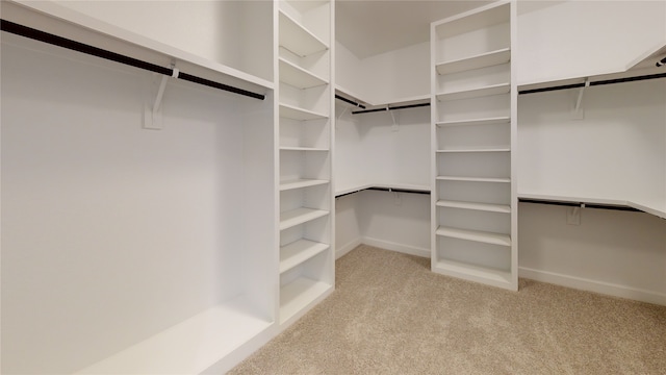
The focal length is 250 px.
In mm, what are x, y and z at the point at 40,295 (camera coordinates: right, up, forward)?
(-1199, -441, 1039)

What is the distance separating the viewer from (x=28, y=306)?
1.02 m

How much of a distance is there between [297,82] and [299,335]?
6.05 ft

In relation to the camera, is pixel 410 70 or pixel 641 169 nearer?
pixel 641 169

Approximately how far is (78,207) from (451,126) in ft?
9.48

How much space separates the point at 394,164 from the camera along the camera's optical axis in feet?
10.2

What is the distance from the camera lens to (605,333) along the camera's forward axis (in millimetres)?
1600

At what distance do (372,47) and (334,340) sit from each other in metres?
2.99

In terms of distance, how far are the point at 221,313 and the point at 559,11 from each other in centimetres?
361

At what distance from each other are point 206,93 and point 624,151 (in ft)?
10.4

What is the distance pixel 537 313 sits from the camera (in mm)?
1839

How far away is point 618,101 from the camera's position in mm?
2025

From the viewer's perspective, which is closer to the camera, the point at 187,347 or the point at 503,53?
the point at 187,347

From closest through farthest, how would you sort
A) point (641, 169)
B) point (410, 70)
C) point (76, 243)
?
1. point (76, 243)
2. point (641, 169)
3. point (410, 70)

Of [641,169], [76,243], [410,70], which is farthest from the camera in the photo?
[410,70]

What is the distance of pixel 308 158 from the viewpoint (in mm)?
2191

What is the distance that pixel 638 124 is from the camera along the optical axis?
6.47ft

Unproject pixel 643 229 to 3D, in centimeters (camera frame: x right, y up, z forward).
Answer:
(247, -33, 202)

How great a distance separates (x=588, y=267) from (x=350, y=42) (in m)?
3.15

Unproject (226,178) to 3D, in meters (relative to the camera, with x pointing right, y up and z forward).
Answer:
(-0.73, 0.06, 1.73)

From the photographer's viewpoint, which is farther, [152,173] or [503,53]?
[503,53]

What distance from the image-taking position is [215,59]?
1626mm

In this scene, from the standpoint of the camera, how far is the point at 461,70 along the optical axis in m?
2.58
